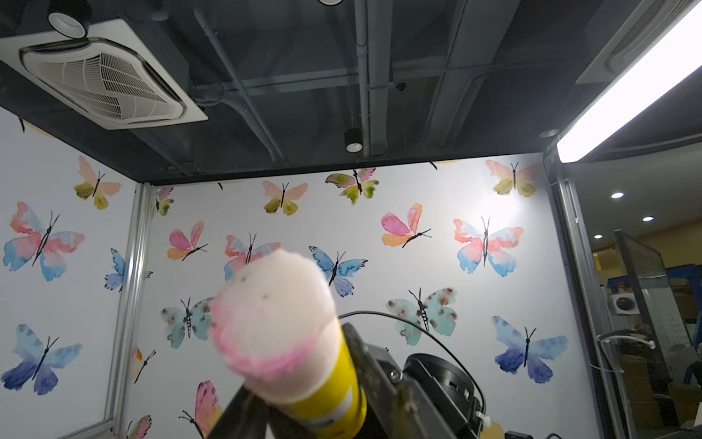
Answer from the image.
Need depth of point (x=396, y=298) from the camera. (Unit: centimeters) Close to 72.1 centimeters.
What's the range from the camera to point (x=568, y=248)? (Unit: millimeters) That's 713 millimeters.
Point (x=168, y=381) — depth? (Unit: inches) 27.9 inches from the camera.
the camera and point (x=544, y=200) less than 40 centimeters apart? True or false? false
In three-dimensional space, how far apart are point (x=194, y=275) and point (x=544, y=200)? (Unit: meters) Somewhere around 0.848 meters.
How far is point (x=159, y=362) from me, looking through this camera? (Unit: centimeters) Point (x=159, y=362) sits about 72.0 centimeters away.
